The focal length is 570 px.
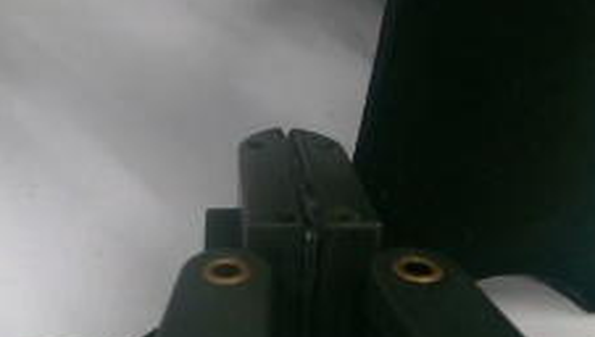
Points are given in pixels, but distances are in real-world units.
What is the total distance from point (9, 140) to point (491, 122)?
0.353 feet

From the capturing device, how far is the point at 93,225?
12.3 centimetres

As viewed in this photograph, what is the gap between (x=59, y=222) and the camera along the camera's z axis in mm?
122

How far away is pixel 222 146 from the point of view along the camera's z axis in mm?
138

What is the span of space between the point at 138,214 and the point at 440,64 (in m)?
0.071

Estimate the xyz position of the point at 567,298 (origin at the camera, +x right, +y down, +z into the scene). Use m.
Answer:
(0.056, 0.027, 0.126)

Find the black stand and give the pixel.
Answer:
(551, 51)

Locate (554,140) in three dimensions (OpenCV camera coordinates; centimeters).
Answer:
(4.9, -0.5, 11.4)

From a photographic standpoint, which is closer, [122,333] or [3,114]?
[122,333]

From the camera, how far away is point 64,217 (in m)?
0.123

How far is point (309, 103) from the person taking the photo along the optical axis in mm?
147

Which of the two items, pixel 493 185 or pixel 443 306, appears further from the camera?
pixel 493 185

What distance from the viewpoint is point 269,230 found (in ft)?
0.249

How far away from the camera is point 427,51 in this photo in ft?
0.347

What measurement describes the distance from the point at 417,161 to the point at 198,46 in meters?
0.083

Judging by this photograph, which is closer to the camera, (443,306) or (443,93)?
(443,306)

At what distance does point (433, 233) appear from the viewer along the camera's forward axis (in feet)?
0.317

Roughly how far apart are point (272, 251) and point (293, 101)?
0.249 feet
